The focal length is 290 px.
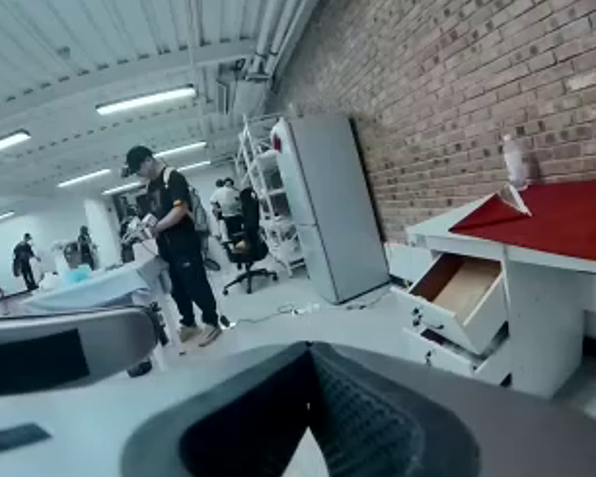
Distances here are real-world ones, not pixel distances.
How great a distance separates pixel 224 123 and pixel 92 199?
2671mm

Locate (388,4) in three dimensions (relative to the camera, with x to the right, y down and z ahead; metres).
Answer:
(0.537, -1.381, 1.377)

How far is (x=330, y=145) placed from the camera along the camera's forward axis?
7.165 feet

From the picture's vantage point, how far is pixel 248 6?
2.415m

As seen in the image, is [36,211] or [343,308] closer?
[343,308]

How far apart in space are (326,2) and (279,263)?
3.311 m

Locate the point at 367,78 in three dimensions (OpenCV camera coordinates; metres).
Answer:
(0.493, -1.134, 1.870)

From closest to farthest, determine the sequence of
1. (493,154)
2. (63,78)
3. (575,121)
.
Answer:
(575,121)
(493,154)
(63,78)

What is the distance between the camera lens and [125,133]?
4.305m

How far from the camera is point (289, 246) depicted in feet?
11.781

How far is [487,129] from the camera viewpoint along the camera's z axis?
3.744 feet

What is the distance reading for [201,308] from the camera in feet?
7.492

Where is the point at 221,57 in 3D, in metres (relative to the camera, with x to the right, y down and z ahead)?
(-0.921, -2.087, 2.981)

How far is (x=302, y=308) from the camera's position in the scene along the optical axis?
2.466 m

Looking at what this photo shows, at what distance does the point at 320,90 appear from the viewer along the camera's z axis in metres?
2.633

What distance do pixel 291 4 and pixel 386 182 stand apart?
169.7 centimetres

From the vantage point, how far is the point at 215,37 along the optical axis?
2.831 meters

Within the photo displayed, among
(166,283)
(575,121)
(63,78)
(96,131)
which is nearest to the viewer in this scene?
(575,121)

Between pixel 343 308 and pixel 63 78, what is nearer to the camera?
pixel 343 308

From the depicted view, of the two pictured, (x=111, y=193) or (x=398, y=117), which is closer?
(x=398, y=117)

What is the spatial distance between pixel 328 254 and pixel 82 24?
2977 mm

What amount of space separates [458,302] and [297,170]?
5.055 ft

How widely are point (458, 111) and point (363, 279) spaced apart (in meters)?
1.483
